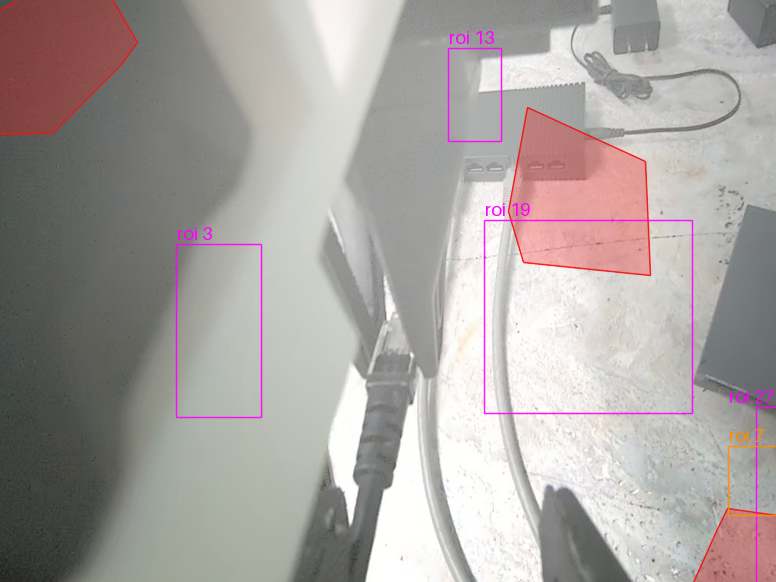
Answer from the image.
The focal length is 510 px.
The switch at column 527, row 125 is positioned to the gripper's right.
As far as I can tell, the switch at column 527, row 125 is thirty-six centimetres from the camera.
